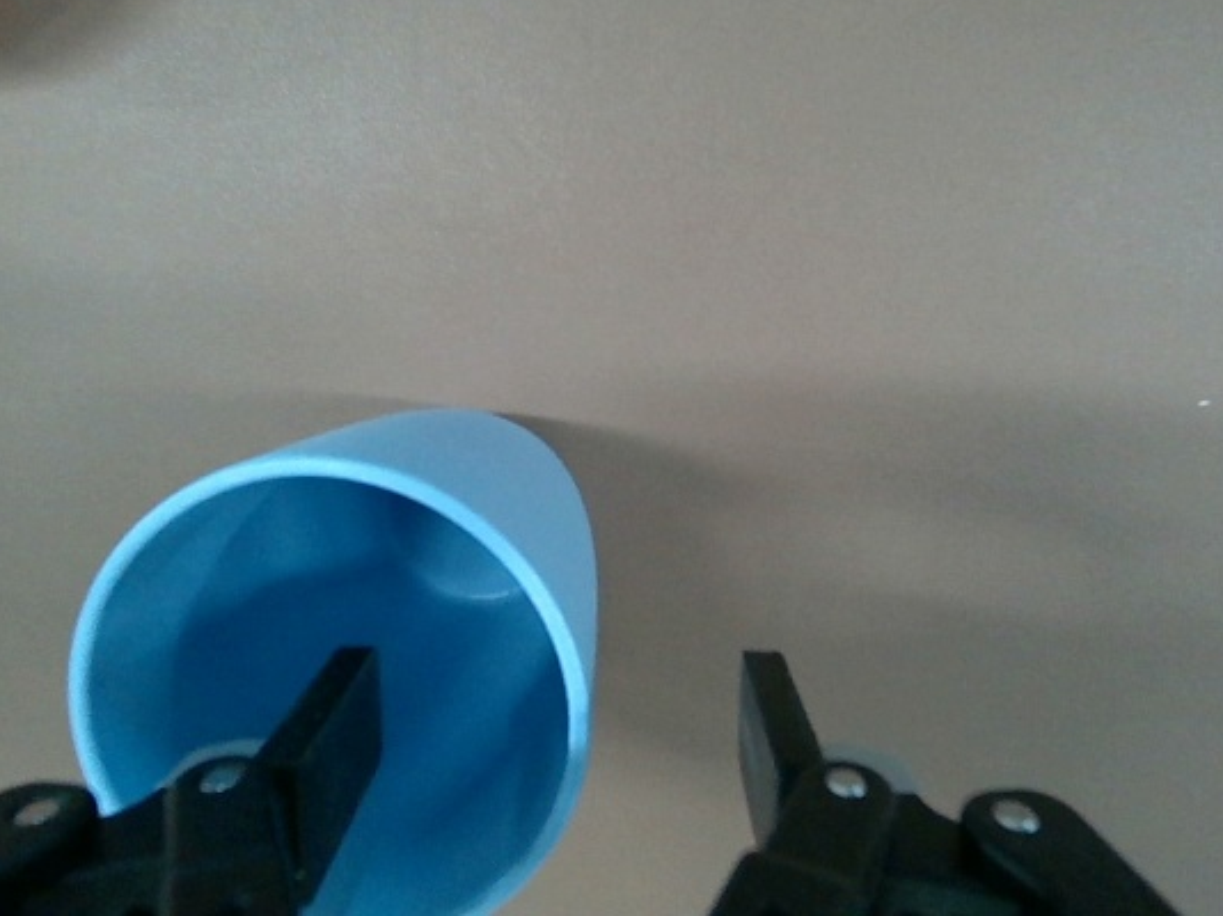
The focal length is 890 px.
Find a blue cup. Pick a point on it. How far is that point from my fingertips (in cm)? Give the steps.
Where the fingertips would meet: pixel (565, 692), depth: about 16.4 cm
Blue cup: pixel (422, 537), depth: about 23.5 cm
Ahead = object depth - fingertip depth = 23.5 - 16.4 = 7.1 cm
Right of the fingertips: about -4.3 cm
Down from the fingertips: about -1.5 cm
Straight-line distance = sqrt(ahead^2 + right^2 + down^2) = sqrt(7.1^2 + (-4.3)^2 + (-1.5)^2) = 8.4 cm
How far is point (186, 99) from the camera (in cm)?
22.4
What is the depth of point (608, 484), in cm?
23.2
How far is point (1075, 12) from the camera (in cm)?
21.1
